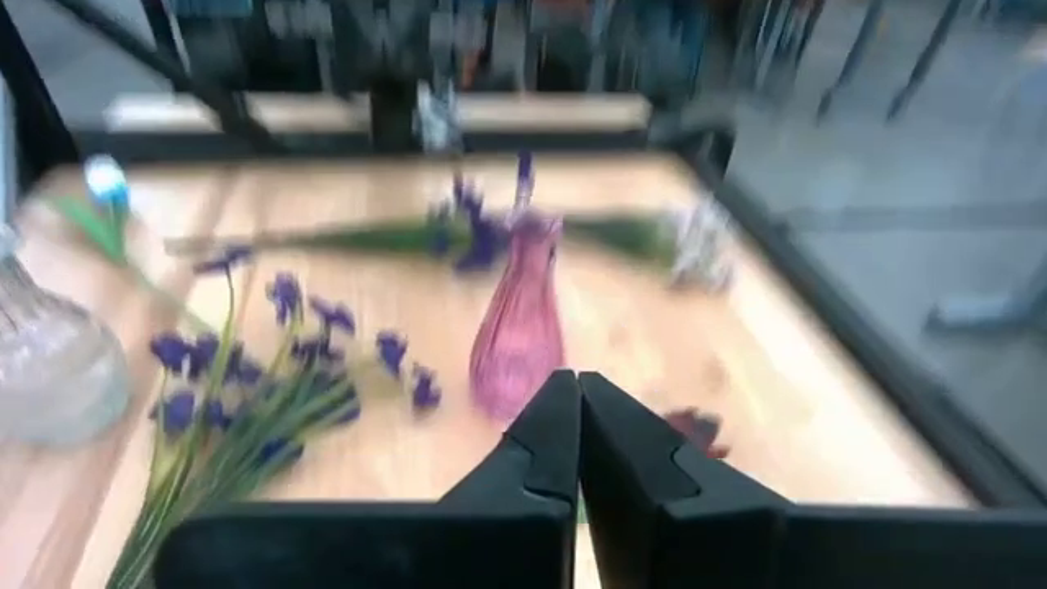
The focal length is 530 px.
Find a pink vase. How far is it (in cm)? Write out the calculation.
Position in the image: (517, 346)
Endpoints: (489, 307), (559, 330)
Span in the image = √((559 - 489)² + (330 - 307)²) = 74 px
Real span ≈ 4.6 cm
Depth = focal length · real span / span in the image = 530 · 4.6 / 74 = 32.9 cm
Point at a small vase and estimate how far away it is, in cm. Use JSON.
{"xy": [62, 365], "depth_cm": 29.4}
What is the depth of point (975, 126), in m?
3.39
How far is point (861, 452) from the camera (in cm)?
37.2
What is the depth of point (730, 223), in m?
0.59
